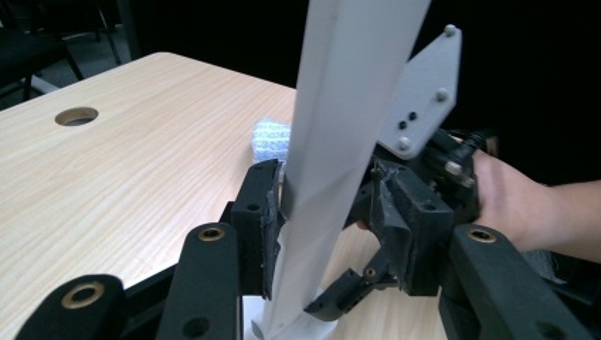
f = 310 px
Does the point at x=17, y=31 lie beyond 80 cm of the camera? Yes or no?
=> Yes
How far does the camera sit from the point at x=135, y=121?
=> About 41.4 cm
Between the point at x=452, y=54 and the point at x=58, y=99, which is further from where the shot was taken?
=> The point at x=58, y=99
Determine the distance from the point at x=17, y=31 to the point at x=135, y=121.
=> About 113.6 cm
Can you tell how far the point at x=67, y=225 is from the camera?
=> About 27.7 cm
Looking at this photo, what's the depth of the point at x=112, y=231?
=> About 27.7 cm
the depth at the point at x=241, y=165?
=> About 36.7 cm
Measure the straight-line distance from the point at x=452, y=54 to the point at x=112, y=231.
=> About 30.1 cm
